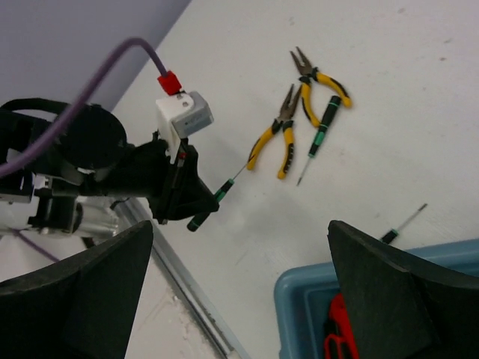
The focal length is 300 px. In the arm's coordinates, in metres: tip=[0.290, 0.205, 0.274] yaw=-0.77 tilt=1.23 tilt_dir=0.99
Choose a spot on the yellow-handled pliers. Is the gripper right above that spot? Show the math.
Yellow-handled pliers: pixel (283, 123)
Where the gripper would land: (347, 262)
Offset right in the picture ~ -0.069 m
Offset up in the picture ~ 0.222 m
Picture right, in the arm's axes = (cos(yaw), sin(yaw)) = (cos(-0.77), sin(-0.77)) = (0.718, -0.696)
Picture up, in the arm's axes = (-sin(yaw), cos(yaw)) = (0.696, 0.718)
Move = offset right * picture right + offset up * picture up = -0.069 * (0.718, -0.696) + 0.222 * (0.696, 0.718) = (0.105, 0.207) m
Goal = tip + move = (0.290, 0.205) + (0.105, 0.207) = (0.395, 0.412) m
Length of the move = sqrt(0.105**2 + 0.207**2) = 0.232 m
Lined up (within 0.02 m)? 0.232 >= 0.02, so no
